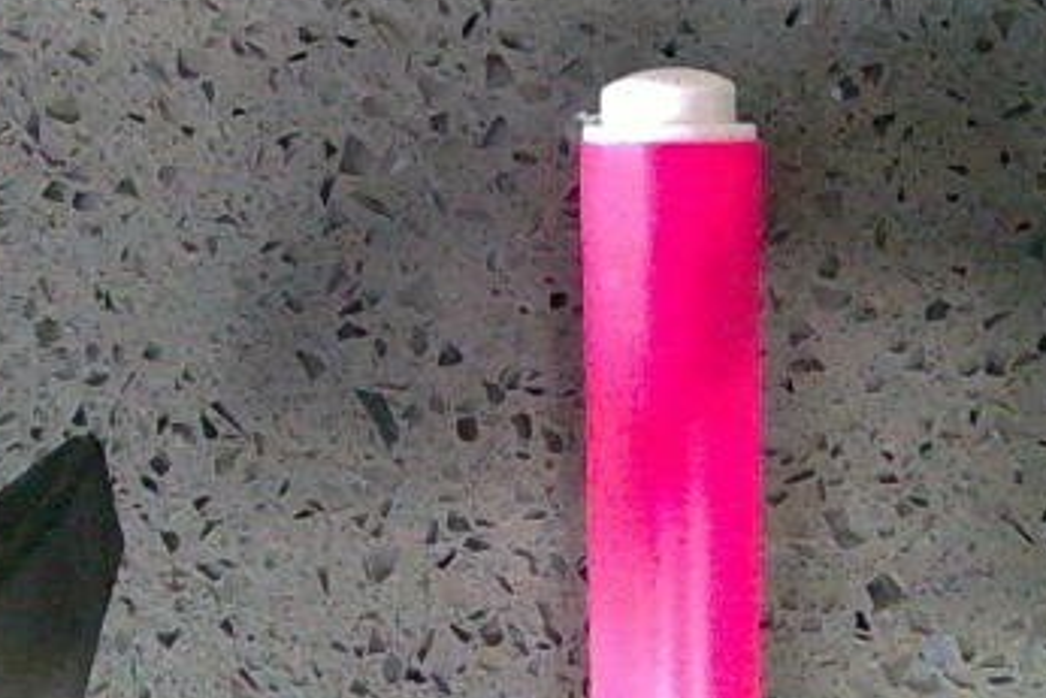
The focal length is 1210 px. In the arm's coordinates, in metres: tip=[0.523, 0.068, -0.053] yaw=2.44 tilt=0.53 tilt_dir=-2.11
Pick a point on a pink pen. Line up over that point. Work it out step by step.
Pink pen: pixel (672, 170)
Going straight down, the gripper lands at: (583, 470)
Gap right in the picture ≈ 0.007 m
Gap up in the picture ≈ 0.026 m
Picture right, in the arm's axes = (cos(yaw), sin(yaw)) = (cos(2.44), sin(2.44)) = (-0.764, 0.645)
Picture up, in the arm's axes = (-sin(yaw), cos(yaw)) = (-0.645, -0.764)
Move = gap right × picture right + gap up × picture up = 0.007 × (-0.764, 0.645) + 0.026 × (-0.645, -0.764) = (-0.022, -0.015) m
New position = tip + move = (0.523, 0.068) + (-0.022, -0.015) = (0.501, 0.053) m
Distance to move = √((-0.022)² + (-0.015)²) = 0.027 m
Already lined up (within 0.02 m)? 0.027 ≥ 0.02, so no
